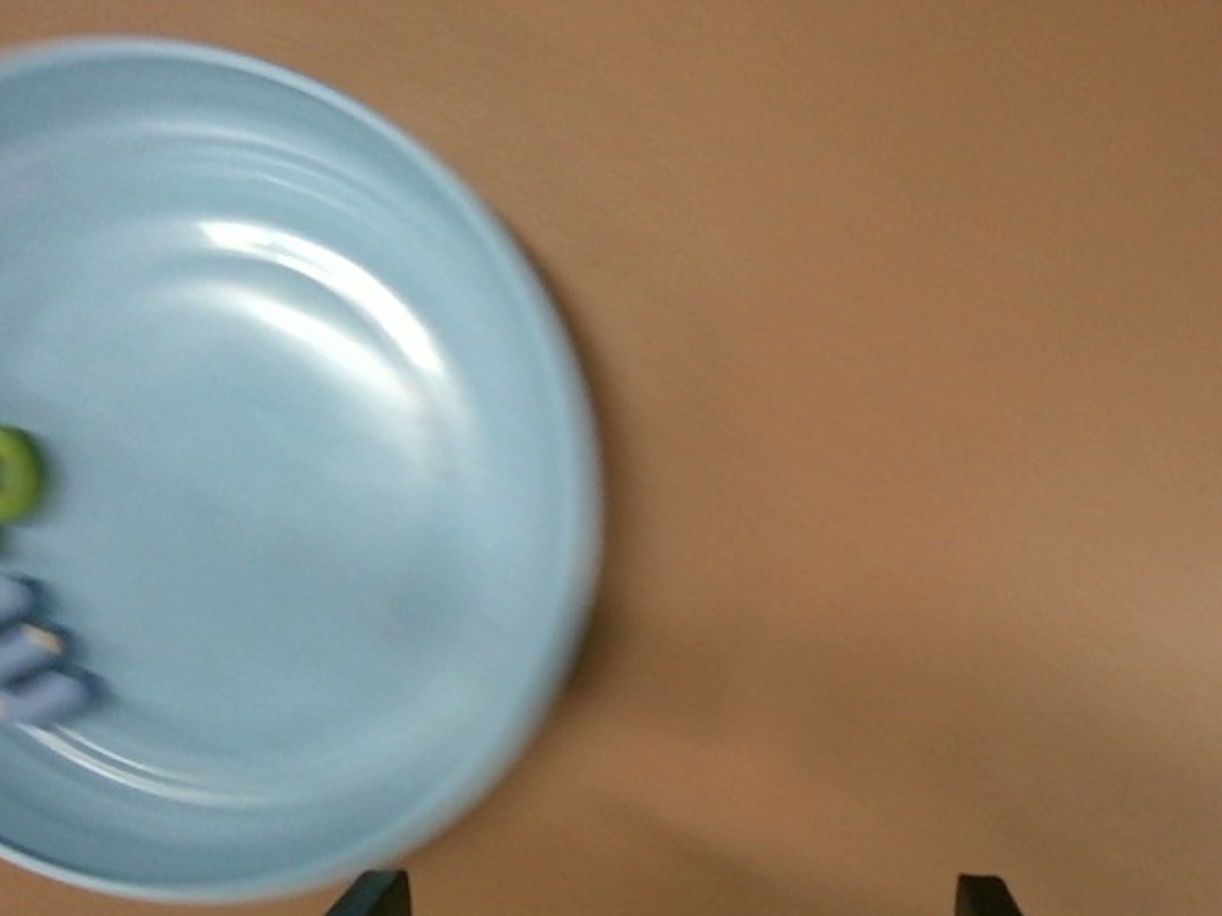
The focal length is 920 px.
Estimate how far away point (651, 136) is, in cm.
22.9
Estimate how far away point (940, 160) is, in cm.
23.0
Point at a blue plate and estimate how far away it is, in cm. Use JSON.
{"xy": [283, 361], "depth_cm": 23.0}
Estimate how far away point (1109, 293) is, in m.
0.234
